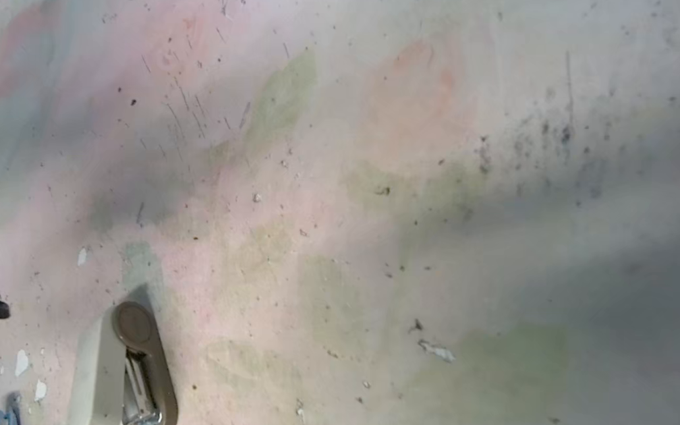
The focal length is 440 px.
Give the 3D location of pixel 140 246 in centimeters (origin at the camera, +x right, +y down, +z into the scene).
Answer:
(-11.6, 1.8, 24.0)

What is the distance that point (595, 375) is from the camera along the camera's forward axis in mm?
140

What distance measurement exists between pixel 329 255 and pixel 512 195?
2.61 inches

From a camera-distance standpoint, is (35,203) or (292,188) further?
(35,203)

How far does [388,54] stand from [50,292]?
10.26 inches

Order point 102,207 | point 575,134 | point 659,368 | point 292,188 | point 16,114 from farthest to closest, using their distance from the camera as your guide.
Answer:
point 16,114, point 102,207, point 292,188, point 575,134, point 659,368

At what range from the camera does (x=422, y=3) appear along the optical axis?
189mm

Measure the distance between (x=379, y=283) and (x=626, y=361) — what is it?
72 mm

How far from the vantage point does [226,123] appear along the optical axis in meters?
0.225

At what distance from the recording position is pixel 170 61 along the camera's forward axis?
0.843ft

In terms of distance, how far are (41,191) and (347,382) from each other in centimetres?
27.9

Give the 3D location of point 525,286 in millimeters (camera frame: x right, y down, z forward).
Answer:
(55, 22, 153)

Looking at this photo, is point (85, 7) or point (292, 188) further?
point (85, 7)

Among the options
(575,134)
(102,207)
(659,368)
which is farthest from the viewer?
(102,207)

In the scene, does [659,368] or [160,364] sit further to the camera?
[160,364]

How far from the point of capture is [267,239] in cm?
19.9

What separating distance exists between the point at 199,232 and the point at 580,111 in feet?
0.522

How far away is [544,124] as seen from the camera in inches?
6.31

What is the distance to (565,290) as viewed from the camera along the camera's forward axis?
14.8cm

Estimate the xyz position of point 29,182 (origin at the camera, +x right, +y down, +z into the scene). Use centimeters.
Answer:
(-24.9, -2.4, 31.6)

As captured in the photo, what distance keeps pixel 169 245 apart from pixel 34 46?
26.2cm

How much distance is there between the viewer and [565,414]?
5.54 inches

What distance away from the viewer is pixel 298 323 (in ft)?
0.604
